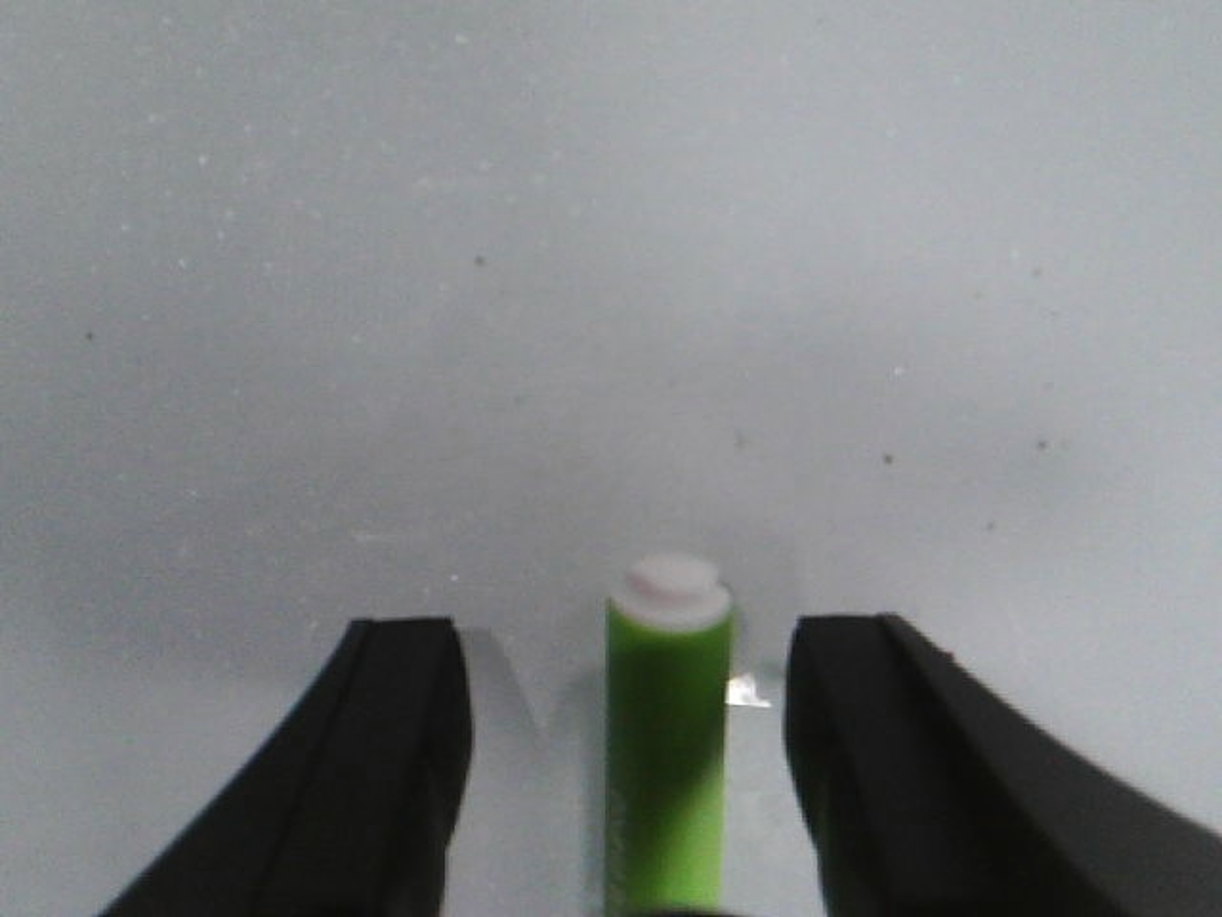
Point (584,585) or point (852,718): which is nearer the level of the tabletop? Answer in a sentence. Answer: Point (584,585) is lower.
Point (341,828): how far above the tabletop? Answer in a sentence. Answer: It's 5.1 cm up.
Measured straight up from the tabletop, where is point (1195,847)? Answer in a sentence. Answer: It's 6.1 cm up.
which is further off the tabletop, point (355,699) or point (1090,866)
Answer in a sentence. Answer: It's point (1090,866).
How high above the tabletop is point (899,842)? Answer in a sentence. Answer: It's 5.3 cm up.
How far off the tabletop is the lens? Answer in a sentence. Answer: It's 12.2 cm up.
